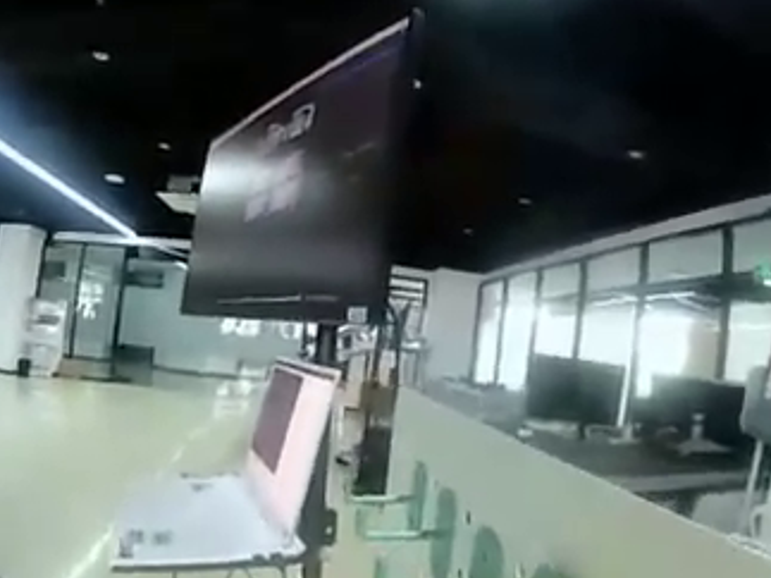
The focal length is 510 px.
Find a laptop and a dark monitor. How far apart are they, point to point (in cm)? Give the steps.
Laptop: pixel (237, 517), depth: about 72.0 cm
Dark monitor: pixel (566, 390), depth: about 269.1 cm
Gap in the image plane: about 120.5 cm
Depth gap = 269.1 - 72.0 = 197.1 cm
Total distance = sqrt(gap in the image plane^2 + depth gap^2) = sqrt(120.5^2 + 197.1^2) = 231.0 cm
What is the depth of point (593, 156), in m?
3.12
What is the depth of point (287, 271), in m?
0.60
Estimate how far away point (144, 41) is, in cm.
210.0
